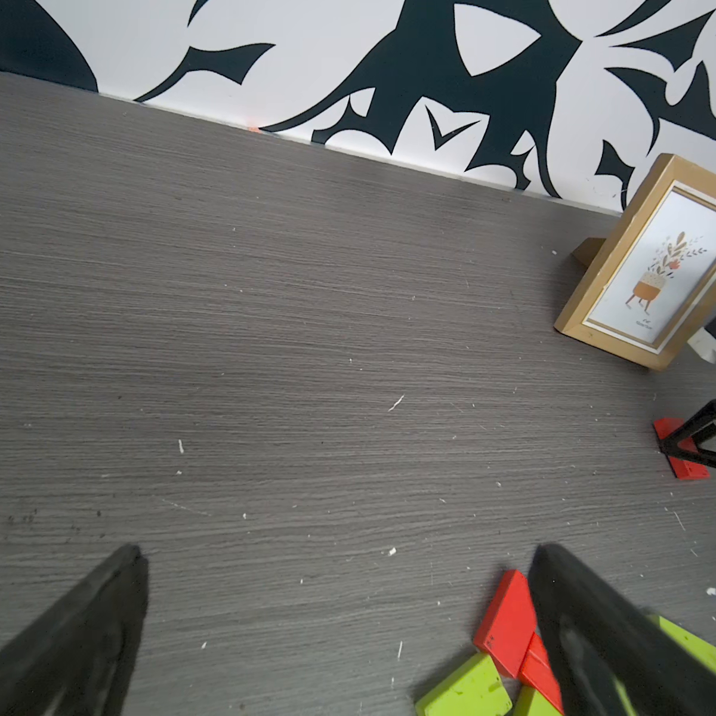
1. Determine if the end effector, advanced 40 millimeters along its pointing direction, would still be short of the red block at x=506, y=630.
Yes
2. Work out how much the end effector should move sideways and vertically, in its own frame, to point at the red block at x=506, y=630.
The gripper should go 12.5 centimeters right and 21.4 centimeters down.
